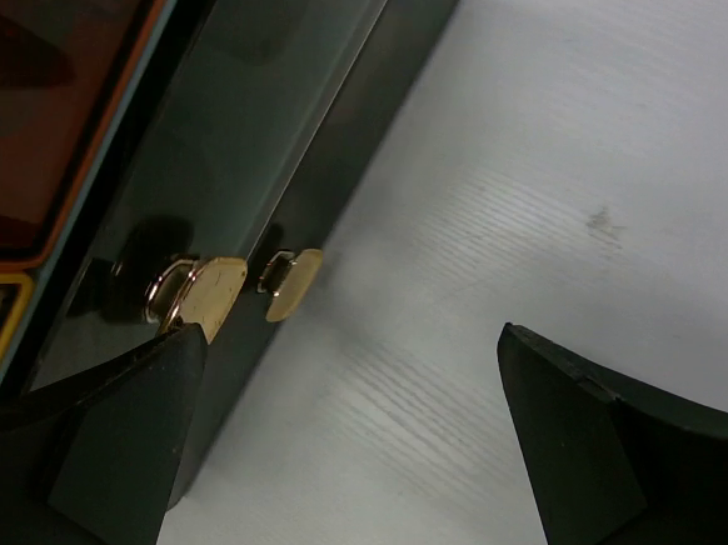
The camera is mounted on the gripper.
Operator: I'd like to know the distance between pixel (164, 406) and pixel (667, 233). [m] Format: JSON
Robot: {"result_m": 0.213}
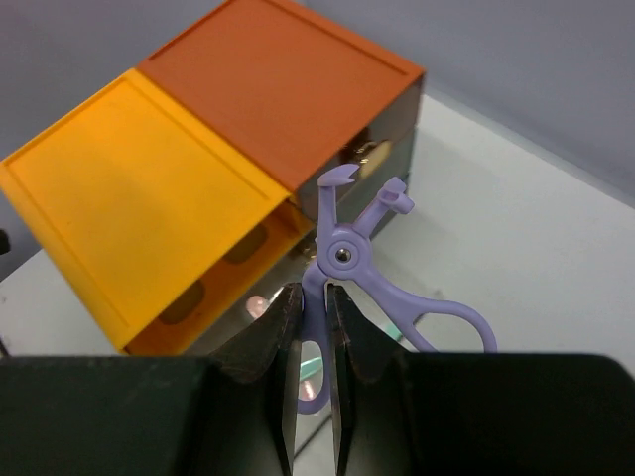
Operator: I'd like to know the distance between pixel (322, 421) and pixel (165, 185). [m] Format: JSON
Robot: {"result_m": 0.305}
